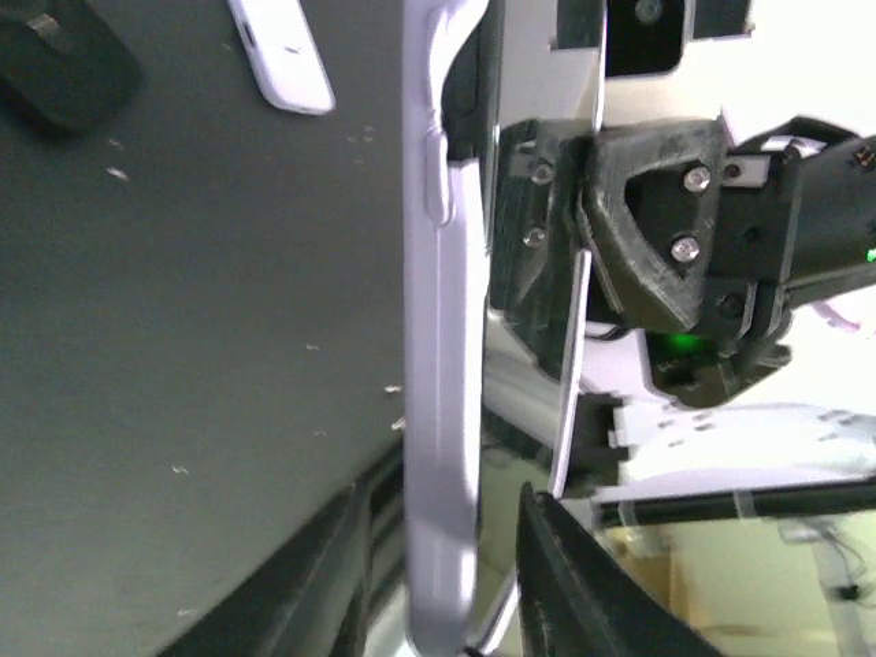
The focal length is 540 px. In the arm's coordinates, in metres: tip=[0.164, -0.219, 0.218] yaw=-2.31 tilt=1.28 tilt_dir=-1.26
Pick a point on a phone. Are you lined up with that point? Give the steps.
Phone: pixel (275, 30)
Where the gripper would land if it went straight down: (443, 519)
Gap right in the picture ≈ 0.045 m (measured in the arm's xy plane; from this camera angle, the point appears left of the landing spot)
Gap up in the picture ≈ 0.390 m
Picture right, in the arm's axes = (cos(yaw), sin(yaw)) = (cos(-2.31), sin(-2.31)) = (-0.674, -0.739)
Picture up, in the arm's axes = (-sin(yaw), cos(yaw)) = (0.739, -0.674)
Move = gap right × picture right + gap up × picture up = 0.045 × (-0.674, -0.739) + 0.390 × (0.739, -0.674) = (0.258, -0.296) m
Target = tip + move = (0.164, -0.219) + (0.258, -0.296) = (0.422, -0.515) m
Distance to move = √(0.258² + (-0.296)²) = 0.393 m
Lined up (within 0.02 m)? 0.393 ≥ 0.02, so no
